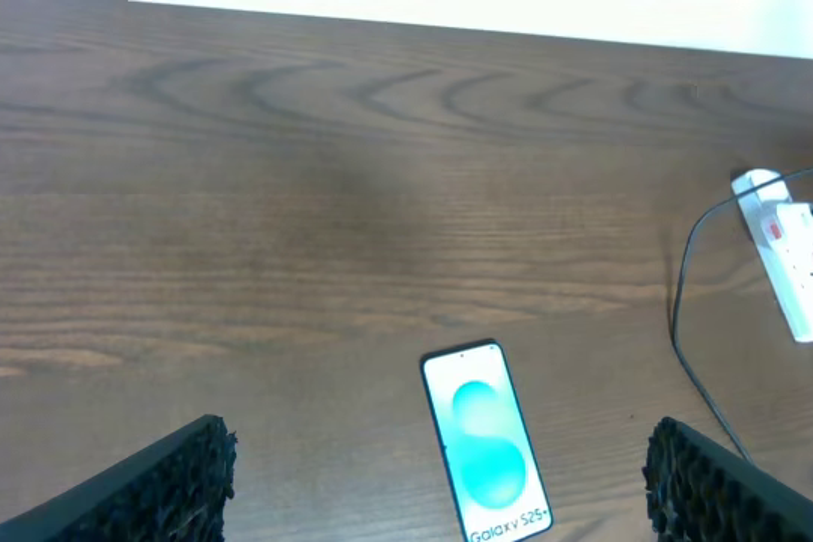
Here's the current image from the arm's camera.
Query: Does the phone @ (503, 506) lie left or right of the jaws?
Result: Right
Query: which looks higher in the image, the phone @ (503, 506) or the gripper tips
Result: The gripper tips
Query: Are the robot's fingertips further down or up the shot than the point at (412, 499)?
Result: Up
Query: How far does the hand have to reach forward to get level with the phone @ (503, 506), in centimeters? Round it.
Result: 20 centimeters
